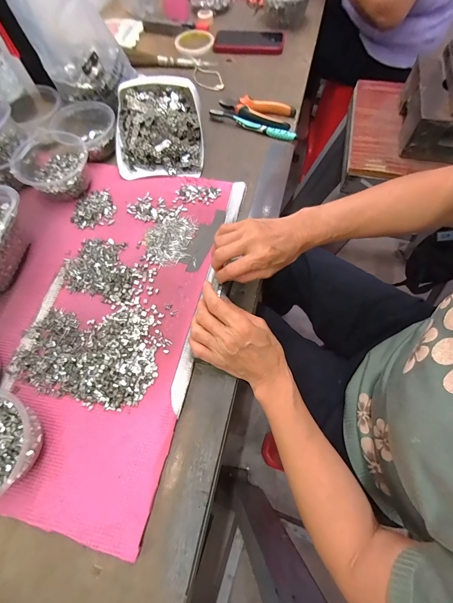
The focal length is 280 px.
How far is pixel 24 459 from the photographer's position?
1.000 feet

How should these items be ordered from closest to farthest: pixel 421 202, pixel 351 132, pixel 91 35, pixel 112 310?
pixel 421 202, pixel 112 310, pixel 91 35, pixel 351 132

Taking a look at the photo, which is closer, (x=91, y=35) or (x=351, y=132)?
(x=91, y=35)

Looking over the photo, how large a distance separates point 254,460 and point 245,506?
215 millimetres

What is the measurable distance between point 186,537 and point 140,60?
0.903 m

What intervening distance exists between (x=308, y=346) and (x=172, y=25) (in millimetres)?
859

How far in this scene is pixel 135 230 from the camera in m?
0.456

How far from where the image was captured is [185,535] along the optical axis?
0.301 m

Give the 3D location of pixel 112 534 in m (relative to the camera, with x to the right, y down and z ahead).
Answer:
(-0.120, 0.245, 0.294)

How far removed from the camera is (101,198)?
18.97 inches

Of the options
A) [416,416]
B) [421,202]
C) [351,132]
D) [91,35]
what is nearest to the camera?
[416,416]

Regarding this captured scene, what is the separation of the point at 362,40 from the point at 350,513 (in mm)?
1271

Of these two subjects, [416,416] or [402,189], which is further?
[402,189]

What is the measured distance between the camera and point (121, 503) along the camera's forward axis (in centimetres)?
30.5

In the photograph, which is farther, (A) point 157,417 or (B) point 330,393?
(B) point 330,393

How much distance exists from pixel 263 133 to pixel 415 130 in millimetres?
275

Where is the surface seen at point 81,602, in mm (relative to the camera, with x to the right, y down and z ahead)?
(-145, 301, 281)

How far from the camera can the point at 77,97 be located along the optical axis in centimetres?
52.9

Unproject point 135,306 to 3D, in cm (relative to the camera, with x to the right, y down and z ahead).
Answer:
(-13.0, 0.7, 40.0)

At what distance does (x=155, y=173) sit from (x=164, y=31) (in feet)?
1.743

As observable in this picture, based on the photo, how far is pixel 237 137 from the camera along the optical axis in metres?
0.559

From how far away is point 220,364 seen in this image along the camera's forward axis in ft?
1.129

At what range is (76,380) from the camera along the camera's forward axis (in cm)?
35.7
